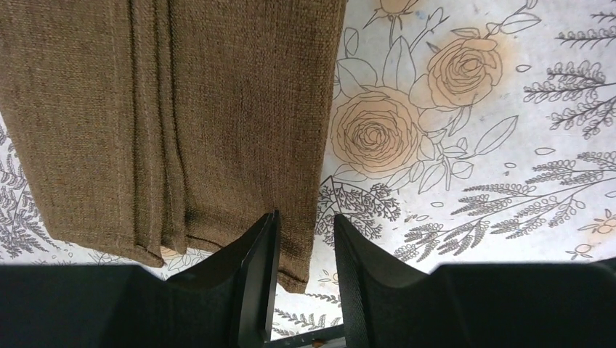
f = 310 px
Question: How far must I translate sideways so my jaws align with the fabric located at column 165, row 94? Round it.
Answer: 2 inches left.

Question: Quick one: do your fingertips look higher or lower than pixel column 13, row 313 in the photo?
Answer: Higher.

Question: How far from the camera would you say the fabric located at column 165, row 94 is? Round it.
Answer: 5 inches.

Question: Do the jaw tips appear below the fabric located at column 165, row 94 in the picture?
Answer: Yes.

